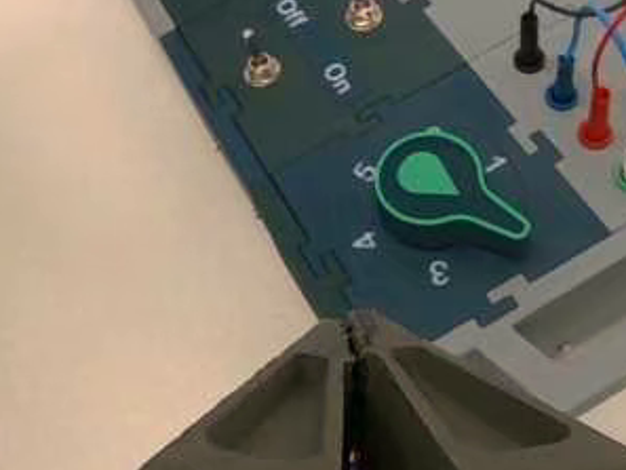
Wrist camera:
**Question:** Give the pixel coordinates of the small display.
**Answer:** not in view

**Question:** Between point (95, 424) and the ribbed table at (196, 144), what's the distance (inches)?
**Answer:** not in this picture

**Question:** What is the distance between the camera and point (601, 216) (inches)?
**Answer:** 14

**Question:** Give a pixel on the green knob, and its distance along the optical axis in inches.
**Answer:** (445, 192), 14 inches

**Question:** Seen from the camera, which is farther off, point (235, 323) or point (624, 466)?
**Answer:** point (235, 323)

